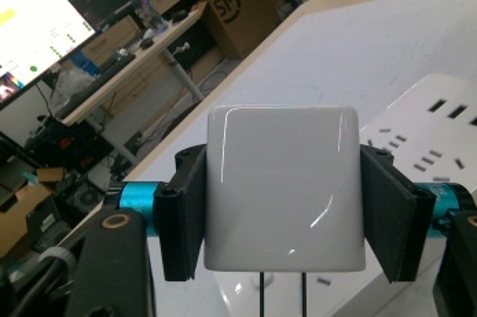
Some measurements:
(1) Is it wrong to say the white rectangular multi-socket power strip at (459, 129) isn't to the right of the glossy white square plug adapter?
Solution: yes
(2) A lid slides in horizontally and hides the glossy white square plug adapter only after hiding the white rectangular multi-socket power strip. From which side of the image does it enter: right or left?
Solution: right
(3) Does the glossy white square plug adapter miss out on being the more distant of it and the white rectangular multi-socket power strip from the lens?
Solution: yes
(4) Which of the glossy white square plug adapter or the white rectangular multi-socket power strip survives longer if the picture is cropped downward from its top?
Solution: the glossy white square plug adapter
